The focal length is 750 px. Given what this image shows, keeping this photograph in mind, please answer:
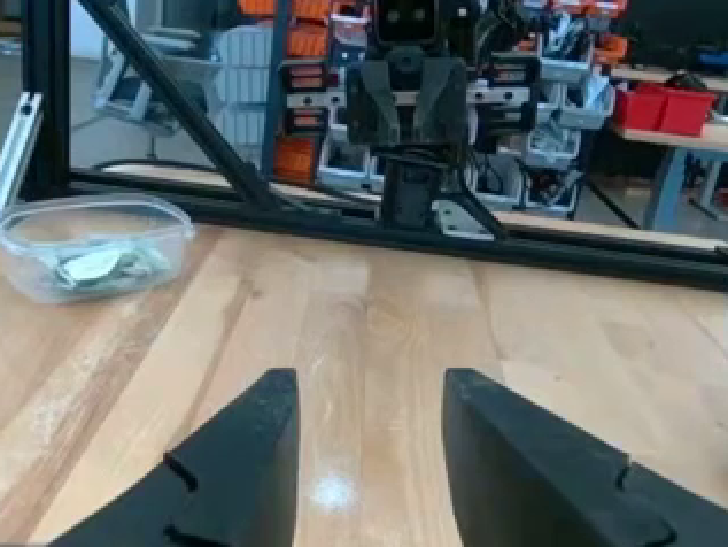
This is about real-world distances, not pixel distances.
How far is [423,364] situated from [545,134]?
1.870 metres

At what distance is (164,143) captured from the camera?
10.728 feet

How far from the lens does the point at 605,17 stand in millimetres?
2149

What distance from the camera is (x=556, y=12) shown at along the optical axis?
215.9cm

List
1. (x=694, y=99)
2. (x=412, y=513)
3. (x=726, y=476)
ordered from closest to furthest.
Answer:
1. (x=412, y=513)
2. (x=726, y=476)
3. (x=694, y=99)

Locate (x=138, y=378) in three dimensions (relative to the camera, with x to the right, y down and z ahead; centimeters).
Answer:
(-13.7, 6.3, 43.9)

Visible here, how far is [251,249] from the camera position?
2.195ft

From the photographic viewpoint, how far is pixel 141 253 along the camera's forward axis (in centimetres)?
56.6

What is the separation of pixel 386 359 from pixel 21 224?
363 mm

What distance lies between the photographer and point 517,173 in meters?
2.369

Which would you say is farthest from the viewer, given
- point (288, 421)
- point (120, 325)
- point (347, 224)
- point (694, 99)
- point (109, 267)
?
point (694, 99)

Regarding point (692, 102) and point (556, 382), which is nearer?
point (556, 382)

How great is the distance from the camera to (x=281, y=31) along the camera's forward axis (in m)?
2.553

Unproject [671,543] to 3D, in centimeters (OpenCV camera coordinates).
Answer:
(2.4, 2.1, 6.1)

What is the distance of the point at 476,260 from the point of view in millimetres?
725

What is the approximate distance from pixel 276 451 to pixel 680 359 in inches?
22.03

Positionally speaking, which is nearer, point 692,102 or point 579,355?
point 579,355

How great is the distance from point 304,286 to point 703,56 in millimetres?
3759

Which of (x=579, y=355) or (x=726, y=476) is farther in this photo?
(x=579, y=355)

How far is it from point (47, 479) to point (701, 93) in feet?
7.472

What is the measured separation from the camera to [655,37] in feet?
12.620

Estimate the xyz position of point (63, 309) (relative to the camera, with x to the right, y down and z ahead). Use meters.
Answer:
(-0.214, 0.025, 0.508)

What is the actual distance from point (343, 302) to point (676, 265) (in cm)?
34.7
